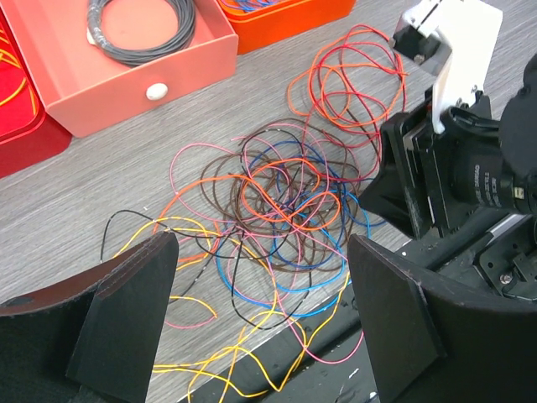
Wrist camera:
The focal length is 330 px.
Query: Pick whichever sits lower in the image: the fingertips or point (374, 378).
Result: point (374, 378)
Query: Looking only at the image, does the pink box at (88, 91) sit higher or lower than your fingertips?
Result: higher
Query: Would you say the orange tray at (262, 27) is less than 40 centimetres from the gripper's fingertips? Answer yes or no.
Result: yes
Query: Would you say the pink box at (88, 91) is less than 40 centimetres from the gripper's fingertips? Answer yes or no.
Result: yes
